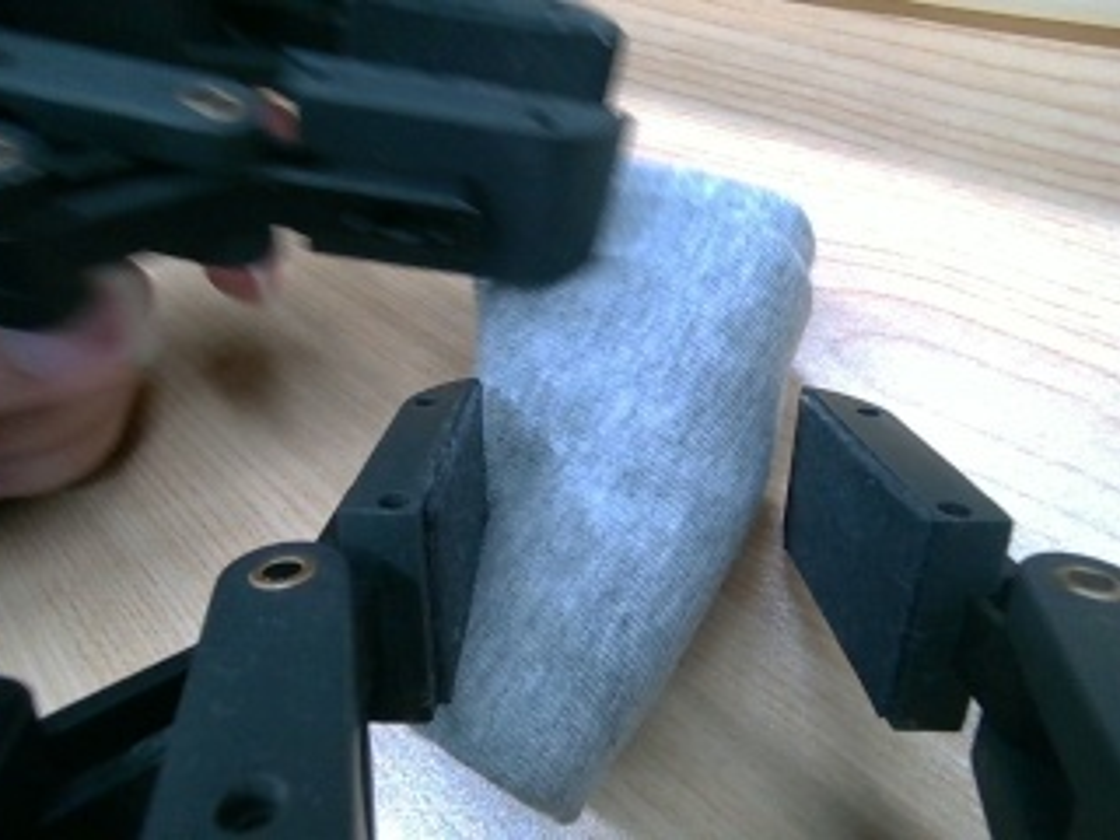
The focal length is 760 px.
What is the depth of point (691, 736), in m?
0.101
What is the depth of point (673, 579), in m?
0.083
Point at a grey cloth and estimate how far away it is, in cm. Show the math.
Position in the image: (635, 355)
Endpoints: (520, 796), (677, 168)
Span in the image = √((677 - 520)² + (796 - 168)²) = 647 px
True span ≈ 7.2 cm
Distance from the camera = focal length · true span / span in the image = 760 · 7.2 / 647 = 8.5 cm
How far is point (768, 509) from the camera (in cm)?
11.0
